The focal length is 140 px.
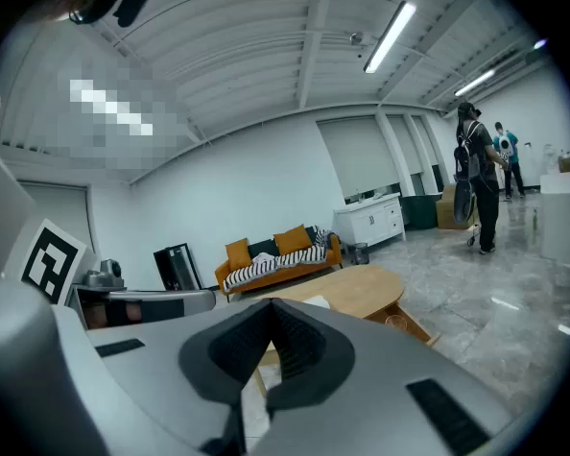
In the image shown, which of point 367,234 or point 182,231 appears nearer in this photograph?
point 367,234

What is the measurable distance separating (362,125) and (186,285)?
190.46 inches

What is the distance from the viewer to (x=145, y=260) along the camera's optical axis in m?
2.28

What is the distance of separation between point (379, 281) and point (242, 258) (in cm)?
186.0

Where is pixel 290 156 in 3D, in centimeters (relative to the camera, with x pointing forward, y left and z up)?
(240.7, -10.4, 124.8)

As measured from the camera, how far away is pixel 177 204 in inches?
90.18

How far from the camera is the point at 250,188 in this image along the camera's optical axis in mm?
2383

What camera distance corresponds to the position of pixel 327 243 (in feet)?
6.33

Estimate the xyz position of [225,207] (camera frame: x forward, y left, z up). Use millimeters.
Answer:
(2367, 1033, 351)

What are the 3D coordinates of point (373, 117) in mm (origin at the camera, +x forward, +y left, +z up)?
(2638, -2096, 2539)

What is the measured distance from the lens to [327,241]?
191.6cm

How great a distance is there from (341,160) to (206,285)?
11.528 ft

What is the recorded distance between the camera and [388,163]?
269.6 centimetres

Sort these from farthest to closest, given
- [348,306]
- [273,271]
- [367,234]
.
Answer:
[367,234]
[273,271]
[348,306]

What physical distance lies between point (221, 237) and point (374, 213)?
8.316 feet

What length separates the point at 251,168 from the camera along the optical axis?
2.37 meters

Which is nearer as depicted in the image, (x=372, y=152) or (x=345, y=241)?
(x=345, y=241)

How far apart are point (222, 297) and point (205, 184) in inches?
77.69

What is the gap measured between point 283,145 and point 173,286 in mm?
3231

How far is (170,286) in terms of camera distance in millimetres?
2068

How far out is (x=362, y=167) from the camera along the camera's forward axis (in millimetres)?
2650

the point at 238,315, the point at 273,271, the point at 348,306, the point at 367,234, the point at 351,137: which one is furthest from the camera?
the point at 351,137

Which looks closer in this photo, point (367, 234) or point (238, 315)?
point (238, 315)
